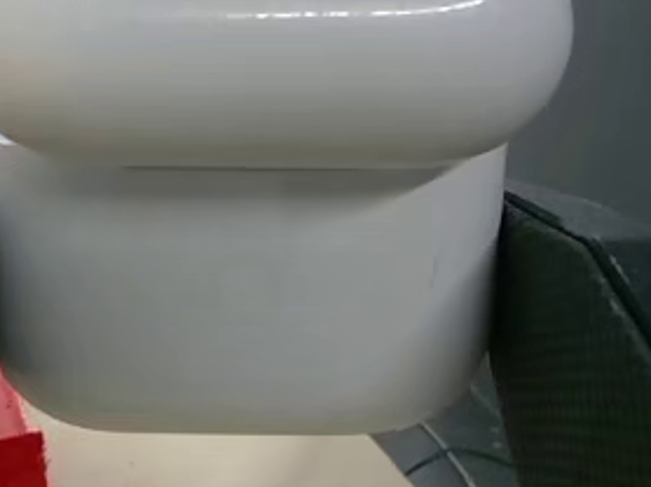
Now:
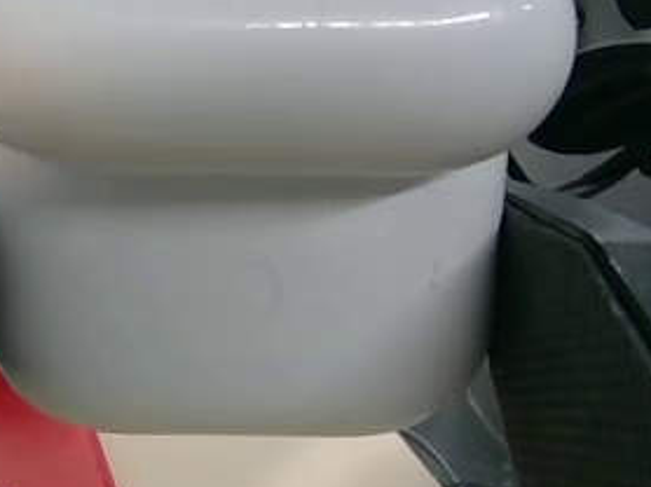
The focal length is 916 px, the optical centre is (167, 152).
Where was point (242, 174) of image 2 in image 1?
moved
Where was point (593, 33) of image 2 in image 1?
out of view
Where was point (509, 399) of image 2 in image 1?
on the gripper
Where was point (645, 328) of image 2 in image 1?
on the gripper
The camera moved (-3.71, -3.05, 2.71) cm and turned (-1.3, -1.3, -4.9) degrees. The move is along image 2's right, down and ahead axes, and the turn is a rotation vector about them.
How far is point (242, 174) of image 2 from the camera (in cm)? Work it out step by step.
In image 1: it moved, so can't triangulate
Depth by eye ≈ 8.1 cm
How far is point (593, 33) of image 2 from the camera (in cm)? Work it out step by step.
In image 1: out of view, so can't triangulate
Depth by eye ≈ 33.0 cm
